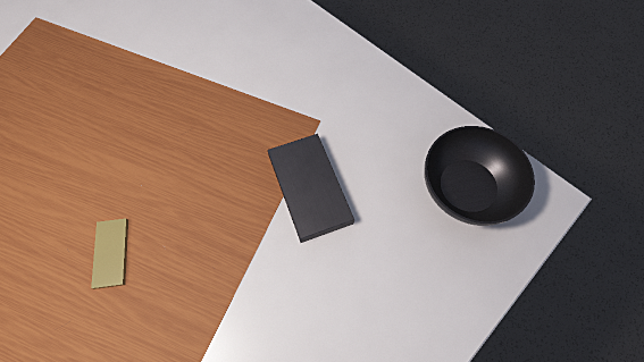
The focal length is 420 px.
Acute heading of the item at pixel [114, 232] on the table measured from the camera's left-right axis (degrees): 82
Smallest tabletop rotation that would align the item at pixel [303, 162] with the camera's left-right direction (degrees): 69
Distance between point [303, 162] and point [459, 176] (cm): 17.8
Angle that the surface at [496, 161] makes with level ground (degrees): 42
